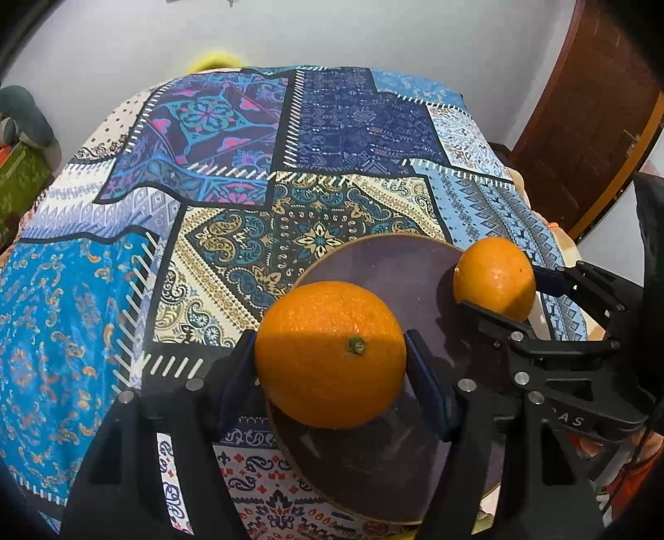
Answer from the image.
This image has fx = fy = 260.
the point at (232, 393) range from camera:
7.2 cm
dark plate in frame:
yes
lens-to-patchwork bedspread at (257, 233) distance:
19.3 cm
